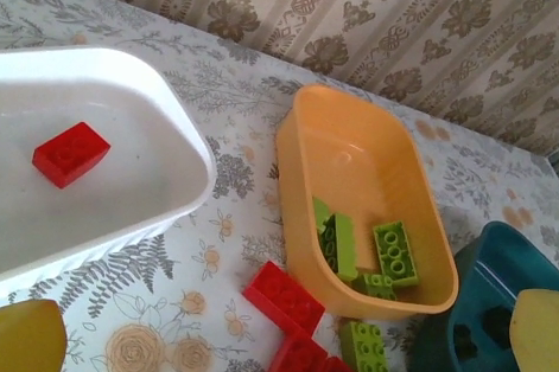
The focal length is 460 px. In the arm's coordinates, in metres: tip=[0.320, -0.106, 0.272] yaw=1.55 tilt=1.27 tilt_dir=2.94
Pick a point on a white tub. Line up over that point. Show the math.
White tub: pixel (72, 209)
Going straight down, the gripper lands: below the image
Error right in the image ≈ -0.045 m
Error up in the image ≈ 0.171 m
Image right, in the arm's axes = (cos(yaw), sin(yaw)) = (cos(1.55), sin(1.55)) = (0.021, 1.000)
Image up, in the arm's axes = (-sin(yaw), cos(yaw)) = (-1.000, 0.021)
Move = error right × image right + error up × image up = -0.045 × (0.021, 1.000) + 0.171 × (-1.000, 0.021) = (-0.172, -0.041) m
Goal = tip + move = (0.320, -0.106) + (-0.172, -0.041) = (0.148, -0.147) m
Length of the move = √((-0.172)² + (-0.041)²) = 0.177 m
Lined up before the move (within 0.02 m)? 0.177 ≥ 0.02, so no
